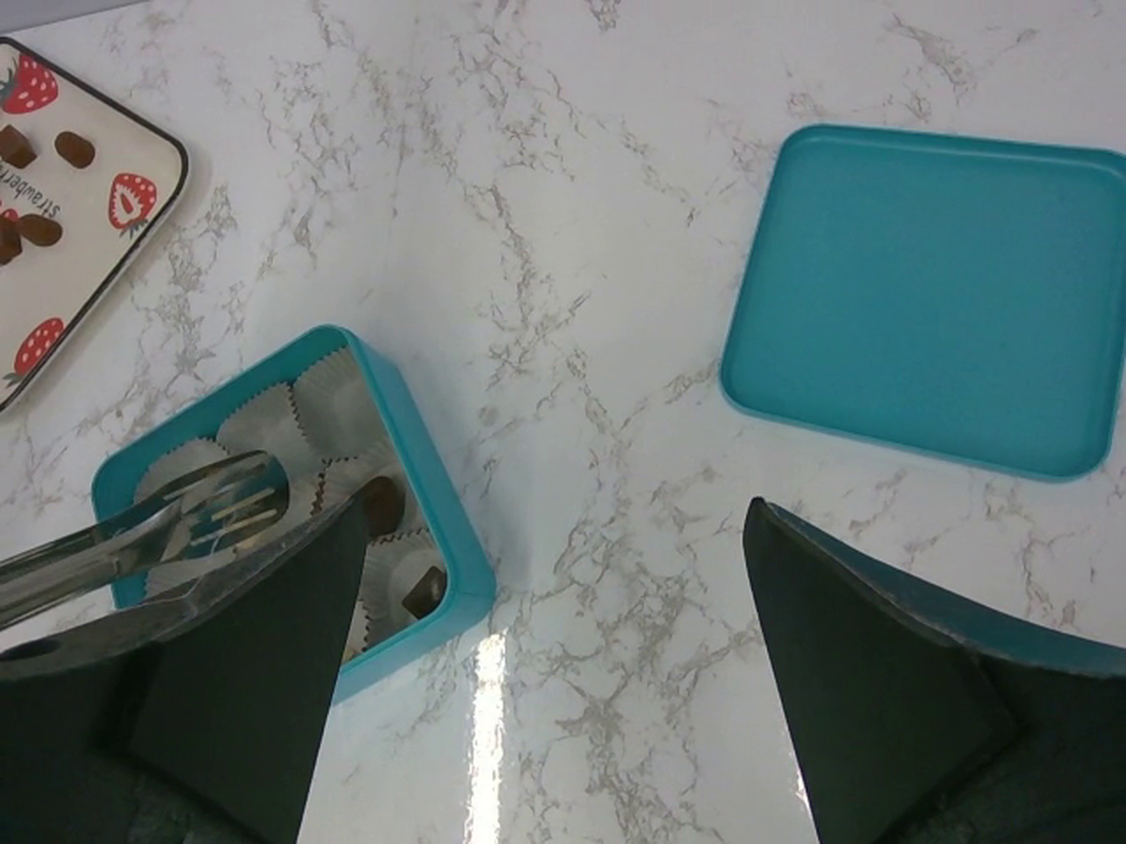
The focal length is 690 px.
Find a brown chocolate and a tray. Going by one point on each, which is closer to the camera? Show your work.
Brown chocolate: at (73, 145), depth ≈ 57.1 cm
Tray: at (933, 303), depth ≈ 36.8 cm
Comparison: 36.8 < 57.1
Closer to the camera: tray
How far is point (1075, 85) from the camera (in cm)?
38.6
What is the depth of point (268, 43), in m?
0.569
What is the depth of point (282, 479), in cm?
38.2
